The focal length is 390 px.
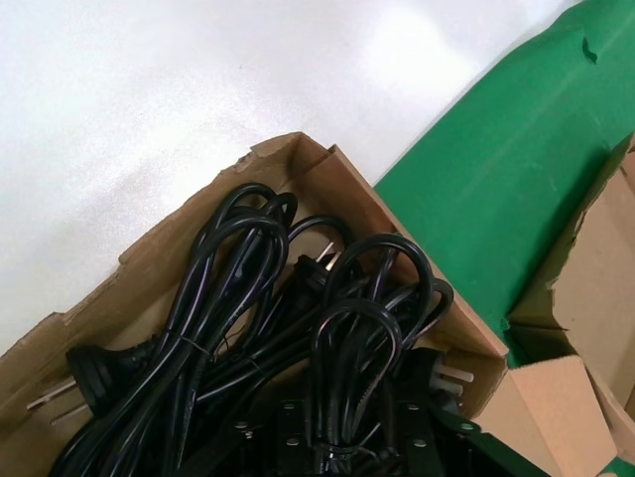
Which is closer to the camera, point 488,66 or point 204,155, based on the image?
point 204,155

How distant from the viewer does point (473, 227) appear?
12.63 inches

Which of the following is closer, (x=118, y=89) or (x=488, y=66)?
(x=118, y=89)

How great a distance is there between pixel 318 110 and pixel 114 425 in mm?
228

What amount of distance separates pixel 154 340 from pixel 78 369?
37mm

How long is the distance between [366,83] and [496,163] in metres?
0.136

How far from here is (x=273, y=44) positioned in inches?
10.72

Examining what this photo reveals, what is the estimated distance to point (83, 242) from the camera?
21.5cm

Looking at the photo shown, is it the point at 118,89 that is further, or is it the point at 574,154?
the point at 574,154

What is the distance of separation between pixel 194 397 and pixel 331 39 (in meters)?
0.261

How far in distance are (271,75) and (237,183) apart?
0.096 metres

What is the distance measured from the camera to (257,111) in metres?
0.263

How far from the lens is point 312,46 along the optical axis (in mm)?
285

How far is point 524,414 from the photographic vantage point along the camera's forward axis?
0.275 metres

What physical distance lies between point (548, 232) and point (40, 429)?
40.0 cm

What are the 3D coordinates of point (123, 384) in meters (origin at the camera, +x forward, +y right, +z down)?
(0.188, -0.096, 0.070)

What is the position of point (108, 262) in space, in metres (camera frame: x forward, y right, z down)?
(0.219, -0.120, 0.012)

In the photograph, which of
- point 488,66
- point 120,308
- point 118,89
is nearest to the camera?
point 120,308

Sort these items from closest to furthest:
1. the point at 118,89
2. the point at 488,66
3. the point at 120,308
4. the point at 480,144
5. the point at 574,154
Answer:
the point at 120,308 → the point at 118,89 → the point at 480,144 → the point at 488,66 → the point at 574,154

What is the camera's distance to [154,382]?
0.618 ft

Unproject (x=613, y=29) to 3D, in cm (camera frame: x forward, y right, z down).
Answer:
(39.2, 29.9, -21.5)

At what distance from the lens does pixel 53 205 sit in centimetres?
21.1

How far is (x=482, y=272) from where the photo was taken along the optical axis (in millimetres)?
319
